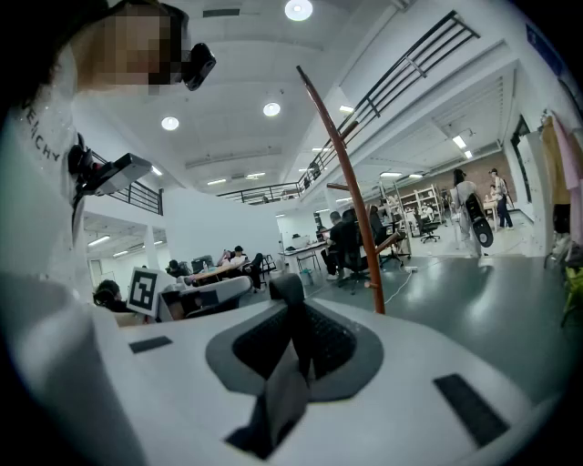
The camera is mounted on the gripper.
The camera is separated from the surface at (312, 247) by 2.43 m.
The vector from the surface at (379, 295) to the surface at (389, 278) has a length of 2.06 m.
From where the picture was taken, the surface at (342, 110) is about 3.15 m away.
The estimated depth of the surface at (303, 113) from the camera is 4.03 m.
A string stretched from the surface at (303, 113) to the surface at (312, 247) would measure 4.77 m.
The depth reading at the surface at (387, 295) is 1.50 m.
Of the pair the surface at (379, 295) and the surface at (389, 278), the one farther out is the surface at (389, 278).
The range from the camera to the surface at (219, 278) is 2.66 m.
